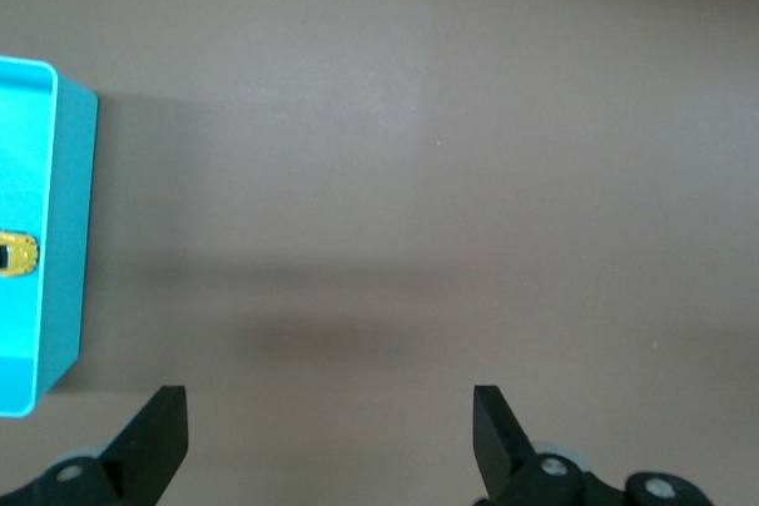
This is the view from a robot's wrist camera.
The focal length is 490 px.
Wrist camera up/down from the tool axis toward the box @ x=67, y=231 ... up
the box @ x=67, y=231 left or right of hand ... left
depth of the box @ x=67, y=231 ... 47.0 centimetres
